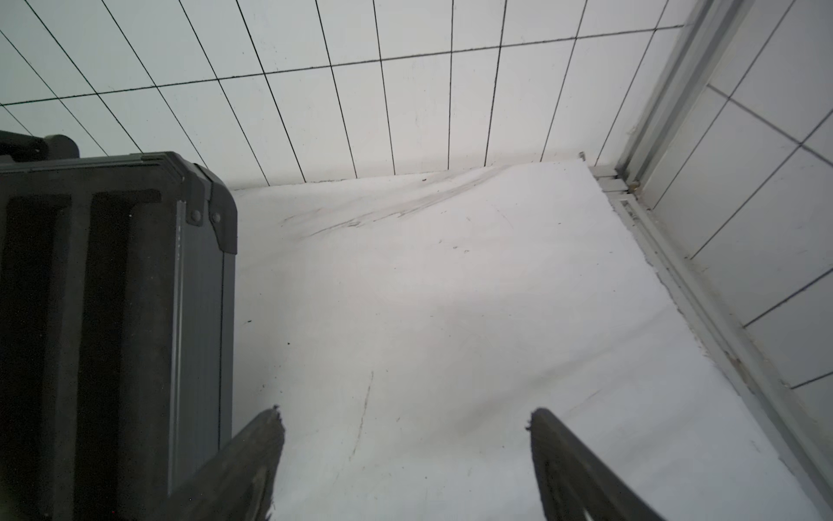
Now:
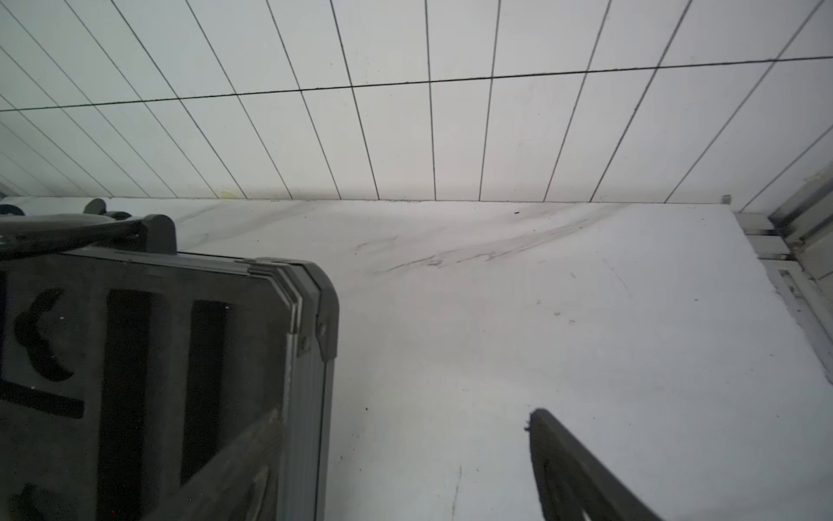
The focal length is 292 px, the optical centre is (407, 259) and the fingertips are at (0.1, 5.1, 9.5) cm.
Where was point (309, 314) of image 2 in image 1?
[199, 194]
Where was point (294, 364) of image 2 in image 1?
[183, 226]
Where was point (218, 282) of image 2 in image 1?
[114, 175]
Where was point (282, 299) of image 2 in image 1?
[172, 178]
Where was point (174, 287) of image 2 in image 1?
[73, 186]
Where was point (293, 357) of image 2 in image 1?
[182, 219]
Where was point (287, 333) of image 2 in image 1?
[176, 200]
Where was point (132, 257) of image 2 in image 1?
[33, 166]
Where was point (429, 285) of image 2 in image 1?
[348, 241]
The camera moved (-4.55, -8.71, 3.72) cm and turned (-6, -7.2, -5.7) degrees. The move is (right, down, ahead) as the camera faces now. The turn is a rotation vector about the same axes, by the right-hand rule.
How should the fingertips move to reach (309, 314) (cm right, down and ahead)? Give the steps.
In image 1: (199, 194)
Lens distortion: small
Without the rotation = (199, 194) rotated by (6, 7.2, 5.7) degrees = (253, 149)
Parallax in y = 149 - 314 = -165 px
Pixels from centre = 149 - 259 = -110 px
Depth = (focal length × move down - pixels from centre × move ahead) / parallax = (292 × (-8.71) - (-110) × 3.72) / (-165) = (-2543.32 - (-409.2)) / (-165) = -2134.12 / (-165) = 12.9 cm
Right of the camera ≈ -4.3 cm
Down from the camera ≈ 2.2 cm
From the fingertips = (right, down, depth) - fingertips = (-4.3, 2.2, 12.9) - (0.1, 5.1, 9.5) = (-4.4, -2.9, 3.4) cm
Between the fingers? no
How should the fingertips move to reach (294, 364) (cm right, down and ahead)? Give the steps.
In image 1: (183, 226)
Lens distortion: small
Without the rotation = (183, 226) rotated by (6, 7.2, 5.7) degrees = (238, 179)
Parallax in y = 179 - 364 = -185 px
Pixels from centre = 179 - 259 = -80 px
Depth = (focal length × move down - pixels from centre × move ahead) / parallax = (292 × (-8.71) - (-80) × 3.72) / (-185) = (-2543.32 - (-297.6)) / (-185) = -2245.72 / (-185) = 12.1 cm
Right of the camera ≈ -4.7 cm
Down from the camera ≈ 4.0 cm
From the fingertips = (right, down, depth) - fingertips = (-4.7, 4.0, 12.1) - (0.1, 5.1, 9.5) = (-4.8, -1.1, 2.6) cm
Between the fingers? no
